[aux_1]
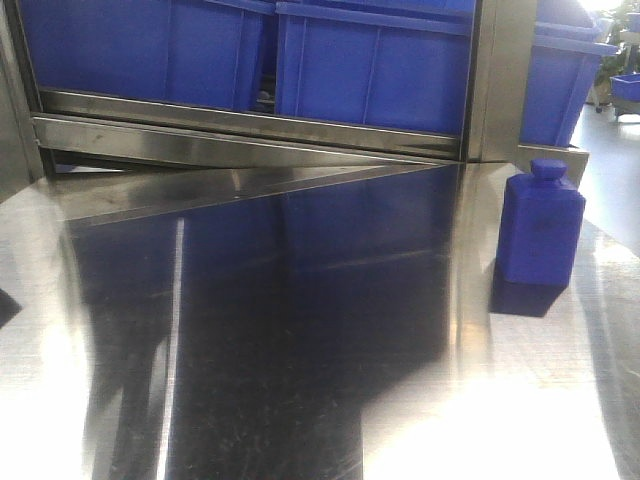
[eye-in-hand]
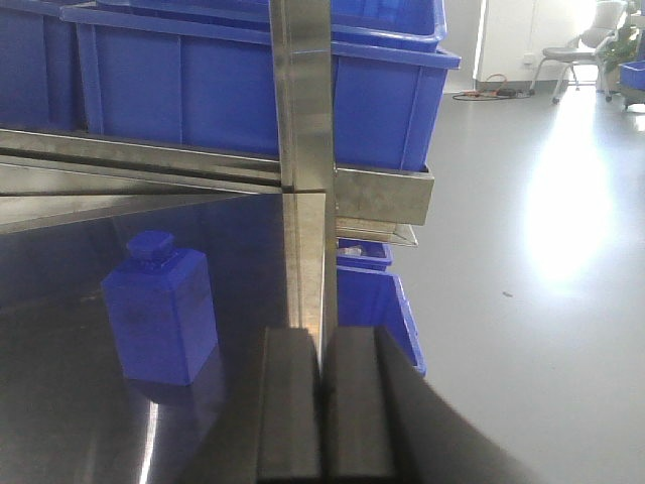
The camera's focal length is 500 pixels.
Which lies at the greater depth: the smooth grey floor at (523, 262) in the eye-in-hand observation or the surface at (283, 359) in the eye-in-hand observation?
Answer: The smooth grey floor at (523, 262) in the eye-in-hand observation
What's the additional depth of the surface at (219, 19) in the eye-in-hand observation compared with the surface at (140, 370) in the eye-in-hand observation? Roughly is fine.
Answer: 283 millimetres
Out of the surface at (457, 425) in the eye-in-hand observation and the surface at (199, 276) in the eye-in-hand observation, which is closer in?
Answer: The surface at (457, 425) in the eye-in-hand observation
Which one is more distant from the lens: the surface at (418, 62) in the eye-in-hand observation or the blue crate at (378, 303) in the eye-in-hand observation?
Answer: The blue crate at (378, 303) in the eye-in-hand observation
